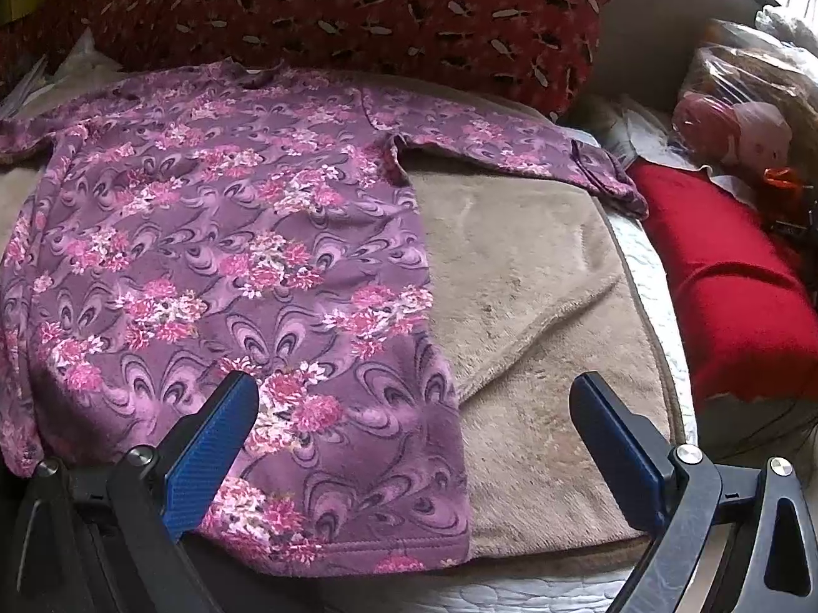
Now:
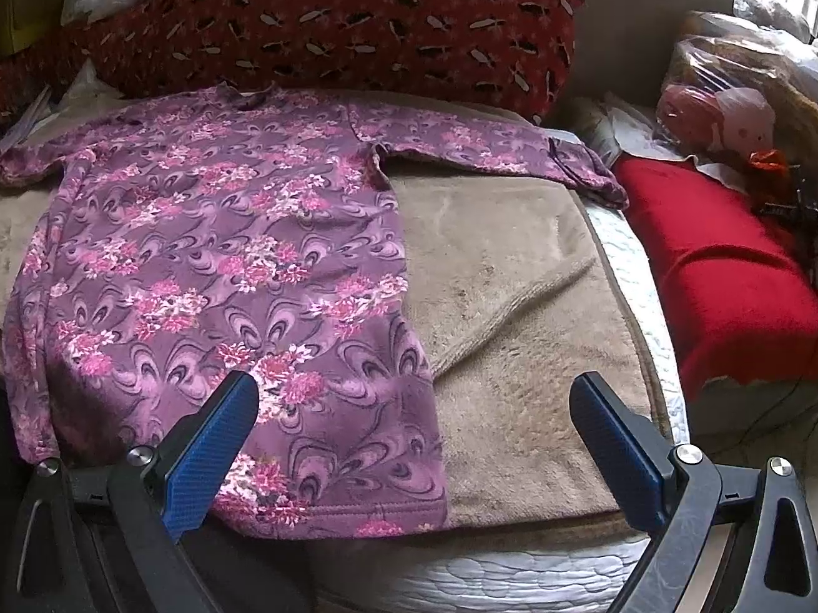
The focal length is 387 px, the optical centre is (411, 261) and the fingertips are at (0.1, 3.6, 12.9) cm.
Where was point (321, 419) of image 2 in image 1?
[339, 451]
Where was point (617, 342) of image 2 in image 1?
[642, 367]
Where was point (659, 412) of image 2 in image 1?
[678, 439]
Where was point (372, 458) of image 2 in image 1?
[394, 492]
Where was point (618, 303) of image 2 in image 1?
[643, 323]
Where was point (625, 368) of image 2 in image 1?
[649, 395]
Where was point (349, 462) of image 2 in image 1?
[370, 497]
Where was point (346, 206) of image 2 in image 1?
[362, 203]
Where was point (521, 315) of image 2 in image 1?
[549, 335]
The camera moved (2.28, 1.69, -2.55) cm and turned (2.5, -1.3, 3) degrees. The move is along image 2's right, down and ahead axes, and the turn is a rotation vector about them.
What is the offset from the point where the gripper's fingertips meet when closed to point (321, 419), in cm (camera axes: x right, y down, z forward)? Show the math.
Match in image 1: (339, 451)
Lens distortion: too large to triangulate
Estimated depth ≈ 19.6 cm
Right of the camera ≈ -5.0 cm
Down from the camera ≈ 8.7 cm
Offset = (right, down, depth) - fingertips = (-5.0, 8.7, 19.6) - (0.1, 3.6, 12.9) = (-5.1, 5.1, 6.7) cm
Would the fingertips close on that exact spot? no
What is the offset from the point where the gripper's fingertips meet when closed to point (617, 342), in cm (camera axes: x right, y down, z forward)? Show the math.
Match in image 1: (642, 367)
Lens distortion: too large to triangulate
Estimated depth ≈ 24.9 cm
Right of the camera ≈ 15.0 cm
Down from the camera ≈ 5.9 cm
Offset = (right, down, depth) - fingertips = (15.0, 5.9, 24.9) - (0.1, 3.6, 12.9) = (14.9, 2.3, 12.0) cm
Would the fingertips close on that exact spot? no
